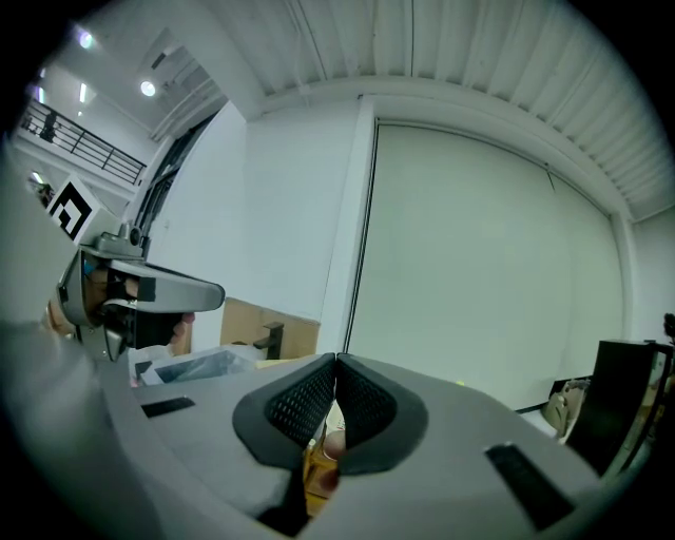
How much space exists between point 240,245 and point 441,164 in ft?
4.890

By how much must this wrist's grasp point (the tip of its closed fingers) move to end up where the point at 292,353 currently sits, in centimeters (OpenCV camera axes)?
(-20.4, 31.9, 56.3)

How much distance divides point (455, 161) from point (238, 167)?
172.2cm

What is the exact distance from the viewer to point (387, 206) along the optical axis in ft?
3.049

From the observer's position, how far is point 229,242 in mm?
916

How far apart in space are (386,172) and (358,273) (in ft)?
2.451

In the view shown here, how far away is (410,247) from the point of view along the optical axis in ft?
2.820

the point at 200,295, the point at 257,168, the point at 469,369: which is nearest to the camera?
the point at 200,295

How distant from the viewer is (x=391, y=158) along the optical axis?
3.244 ft

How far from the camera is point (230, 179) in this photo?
1052mm

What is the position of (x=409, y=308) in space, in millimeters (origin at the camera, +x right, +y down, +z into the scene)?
(385, 192, 807)

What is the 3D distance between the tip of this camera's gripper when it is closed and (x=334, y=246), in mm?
649

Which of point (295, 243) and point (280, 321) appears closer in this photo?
point (280, 321)

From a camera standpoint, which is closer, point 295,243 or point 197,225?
point 295,243

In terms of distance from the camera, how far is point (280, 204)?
882mm

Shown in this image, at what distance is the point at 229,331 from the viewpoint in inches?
30.48

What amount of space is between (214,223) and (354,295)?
1147 millimetres

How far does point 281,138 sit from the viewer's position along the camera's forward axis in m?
1.026

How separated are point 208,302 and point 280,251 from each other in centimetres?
73.9

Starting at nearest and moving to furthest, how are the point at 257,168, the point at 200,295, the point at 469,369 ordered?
the point at 200,295, the point at 469,369, the point at 257,168

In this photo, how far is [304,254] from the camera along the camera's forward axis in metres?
0.787

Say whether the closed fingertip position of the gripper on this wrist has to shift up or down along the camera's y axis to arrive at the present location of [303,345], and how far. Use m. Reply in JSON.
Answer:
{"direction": "down", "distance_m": 0.272}

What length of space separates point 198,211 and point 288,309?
4.143 ft

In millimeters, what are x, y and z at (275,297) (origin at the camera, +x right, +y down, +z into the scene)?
(-321, 128, 776)

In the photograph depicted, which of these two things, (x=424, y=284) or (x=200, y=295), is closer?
(x=200, y=295)

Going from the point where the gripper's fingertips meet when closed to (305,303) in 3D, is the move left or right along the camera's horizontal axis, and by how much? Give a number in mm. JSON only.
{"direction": "left", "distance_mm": 152}

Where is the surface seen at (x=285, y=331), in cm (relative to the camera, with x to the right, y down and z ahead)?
(-24.9, 27.5, 69.7)
